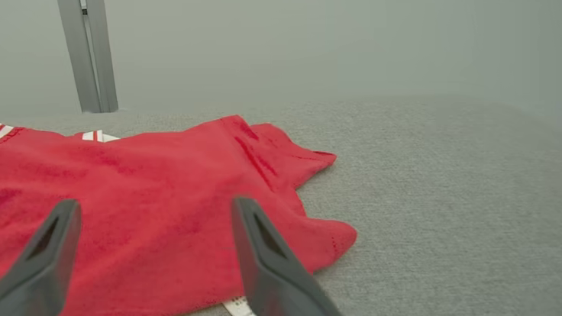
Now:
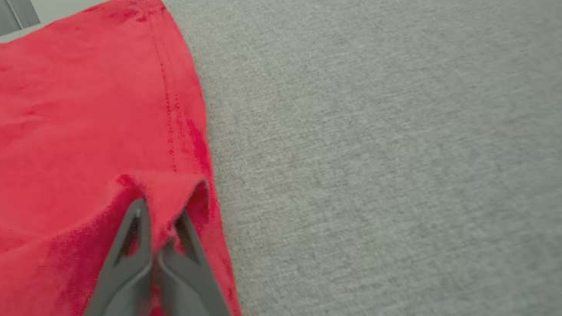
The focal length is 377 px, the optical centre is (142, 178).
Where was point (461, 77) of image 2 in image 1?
[459, 243]
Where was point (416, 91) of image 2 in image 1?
[425, 246]
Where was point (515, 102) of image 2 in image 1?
[493, 270]
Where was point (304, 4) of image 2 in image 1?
[350, 157]
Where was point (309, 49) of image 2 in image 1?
[351, 194]
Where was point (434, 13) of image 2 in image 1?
[447, 189]
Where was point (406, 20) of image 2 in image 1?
[426, 189]
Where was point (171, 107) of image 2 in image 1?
hidden
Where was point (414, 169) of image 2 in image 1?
[415, 300]
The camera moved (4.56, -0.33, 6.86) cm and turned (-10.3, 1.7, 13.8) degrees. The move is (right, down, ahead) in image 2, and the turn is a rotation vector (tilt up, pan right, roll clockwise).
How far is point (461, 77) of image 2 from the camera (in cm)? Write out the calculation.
Same point in image 1: (459, 243)
Lens distortion: too large to triangulate
Depth: about 15.8 cm
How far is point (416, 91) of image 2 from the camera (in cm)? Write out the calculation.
Same point in image 1: (425, 246)
Lens distortion: small
Without the rotation = (425, 246) rotated by (10.3, -1.7, -13.8) degrees = (408, 111)
Parallax in y = 111 - 91 = 20 px
Pixels from centre = 111 - 178 = -67 px
Depth = (focal length * move down - pixels from centre * move ahead) / parallax = (377 * (-0.33) - (-67) * 6.86) / 20 = (-124.41 - (-459.62)) / 20 = 335.21 / 20 = 16.8 cm
